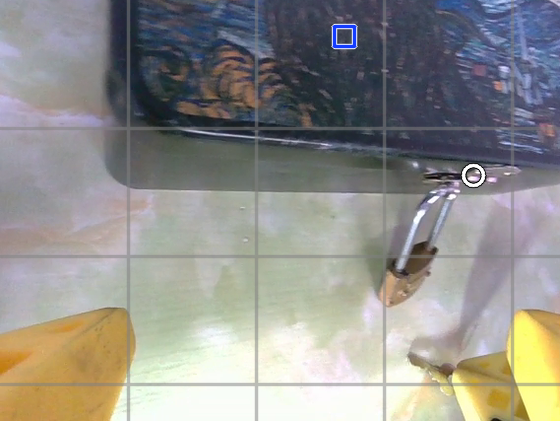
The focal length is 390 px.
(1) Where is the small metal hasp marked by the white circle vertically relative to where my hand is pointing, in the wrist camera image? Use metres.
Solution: 0.009 up
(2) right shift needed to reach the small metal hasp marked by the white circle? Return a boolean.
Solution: True
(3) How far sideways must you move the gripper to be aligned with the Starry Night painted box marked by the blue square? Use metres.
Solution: 0.006 to the right
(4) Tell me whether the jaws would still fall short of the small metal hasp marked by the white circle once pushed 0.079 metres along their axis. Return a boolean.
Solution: False
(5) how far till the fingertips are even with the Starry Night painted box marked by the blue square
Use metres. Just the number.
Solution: 0.039
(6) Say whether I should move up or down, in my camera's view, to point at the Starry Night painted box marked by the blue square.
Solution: up
